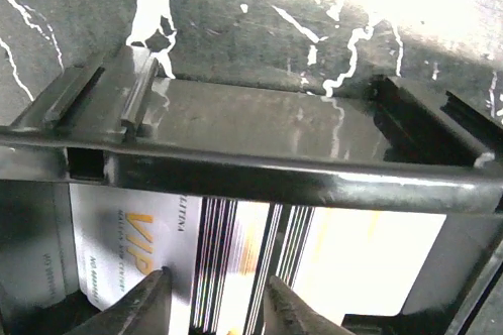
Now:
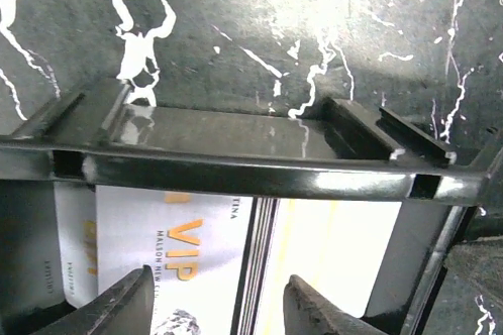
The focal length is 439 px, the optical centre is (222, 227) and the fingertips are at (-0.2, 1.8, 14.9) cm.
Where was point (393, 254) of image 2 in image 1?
[440, 254]
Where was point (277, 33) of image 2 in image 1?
out of view
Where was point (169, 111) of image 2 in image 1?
[187, 85]
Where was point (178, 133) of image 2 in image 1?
[196, 116]
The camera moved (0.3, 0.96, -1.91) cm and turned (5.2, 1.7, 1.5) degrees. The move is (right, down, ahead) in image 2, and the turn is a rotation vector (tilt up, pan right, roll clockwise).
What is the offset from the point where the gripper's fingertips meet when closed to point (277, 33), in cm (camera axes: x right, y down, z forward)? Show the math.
In image 1: out of view, so can't triangulate
Estimated depth: about 16.3 cm
Right of the camera = (x - centre x) * depth / focal length = (277 - 222) * 16.3 / 439 = 2.0 cm
Down from the camera = (y - centre y) * depth / focal length = (33 - 227) * 16.3 / 439 = -7.2 cm
Offset = (right, down, depth) - fingertips = (2.0, -7.2, 16.3) - (-0.2, 1.8, 14.9) = (2.2, -9.0, 1.4) cm
Between the fingers? no
